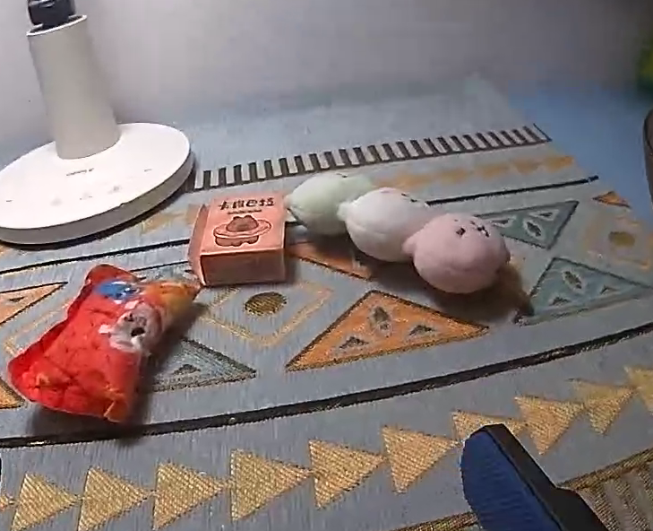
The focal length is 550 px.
[request] Say whether point (617, 322) sits closer to the lens than point (571, 44) does. Yes or no?
[reply] Yes
[request] Point (519, 220) further away than point (443, 394)? Yes or no?
[reply] Yes
[request] If you stretched a string from point (617, 322) straight to point (571, 44), how long would it be? A rough figure will do. Don't use digits.
[reply] Thirty-four centimetres
[request] Give the depth of point (606, 161) relative to the camera. A rough figure will do. Don't use digits.
[reply] Thirty-five centimetres
[request] Tell me how far into the scene point (449, 297) sits, measured from the camera. A rough figure will do. Don't use digits.
[reply] Twenty-four centimetres
